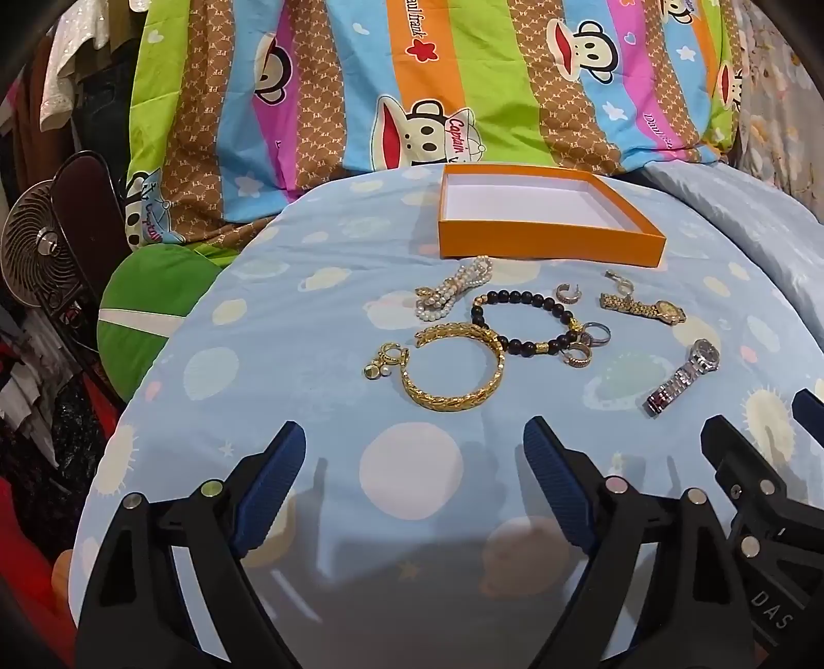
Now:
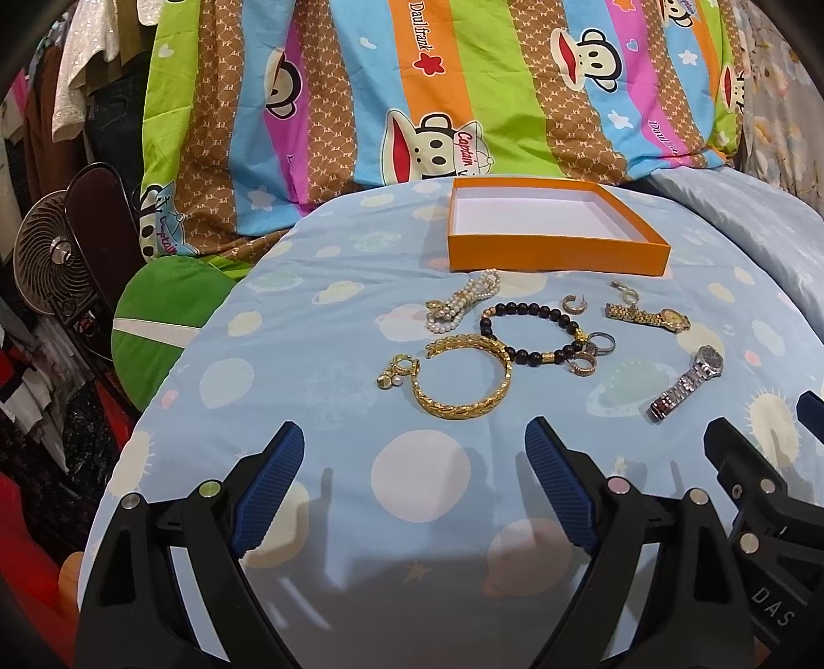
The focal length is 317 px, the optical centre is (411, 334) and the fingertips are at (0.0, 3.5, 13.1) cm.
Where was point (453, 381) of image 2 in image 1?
[443, 371]
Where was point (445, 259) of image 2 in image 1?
[435, 245]
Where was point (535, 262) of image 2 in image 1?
[528, 250]
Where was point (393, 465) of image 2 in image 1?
[384, 459]
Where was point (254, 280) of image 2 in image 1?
[239, 267]
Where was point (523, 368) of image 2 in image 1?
[516, 358]
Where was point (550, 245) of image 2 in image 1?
[543, 233]
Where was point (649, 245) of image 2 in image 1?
[643, 235]
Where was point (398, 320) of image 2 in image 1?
[387, 307]
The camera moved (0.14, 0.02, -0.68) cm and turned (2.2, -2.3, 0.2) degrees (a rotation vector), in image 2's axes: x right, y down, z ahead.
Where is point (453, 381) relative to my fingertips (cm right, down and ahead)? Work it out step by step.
Match in image 1: (443, 371)
Lens distortion: small
Without the rotation = (443, 371) rotated by (-2.2, 2.3, -0.2) degrees = (456, 383)
Shift in x = 456 - 453 = 3 px, too small to triangulate
Depth ~ 17.8 cm
Right of the camera = (x - centre x) * depth / focal length = (453 - 411) * 17.8 / 317 = 2.4 cm
Down from the camera = (y - centre y) * depth / focal length = (381 - 334) * 17.8 / 317 = 2.6 cm
From the fingertips = (right, down, depth) - fingertips = (2.4, 2.6, 17.8) - (0.0, 3.5, 13.1) = (2.4, -0.9, 4.7) cm
Would the fingertips close on that exact spot? no
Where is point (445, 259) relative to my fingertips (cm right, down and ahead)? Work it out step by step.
Match in image 1: (435, 245)
Lens distortion: small
Without the rotation = (435, 245) rotated by (-2.2, 2.3, -0.2) degrees = (447, 258)
Shift in x = 447 - 445 = 2 px, too small to triangulate
Depth ~ 28.4 cm
Right of the camera ~ 3.1 cm
Down from the camera ~ -6.9 cm
From the fingertips = (right, down, depth) - fingertips = (3.1, -6.9, 28.4) - (0.0, 3.5, 13.1) = (3.1, -10.4, 15.3) cm
Would the fingertips close on that exact spot? no
